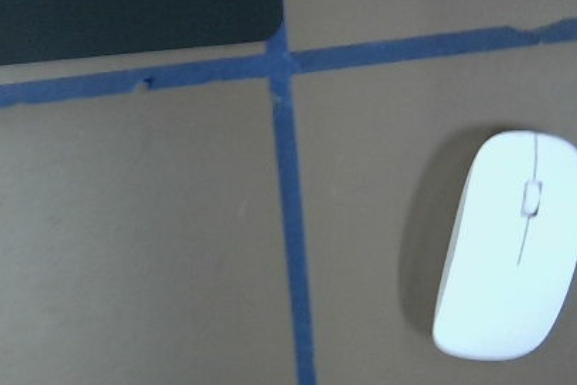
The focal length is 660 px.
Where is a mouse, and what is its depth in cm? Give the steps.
Position in the image: (512, 256)
Endpoints: (488, 359), (541, 133)
Span in pixels = √((541 − 488)² + (359 − 133)²) = 232 px
True span ≈ 11.5 cm
Depth = focal length × true span ÷ span in pixels = 660 × 11.5 ÷ 232 = 32.7 cm
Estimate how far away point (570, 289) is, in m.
0.331
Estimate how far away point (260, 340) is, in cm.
33.0
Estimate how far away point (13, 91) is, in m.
0.288
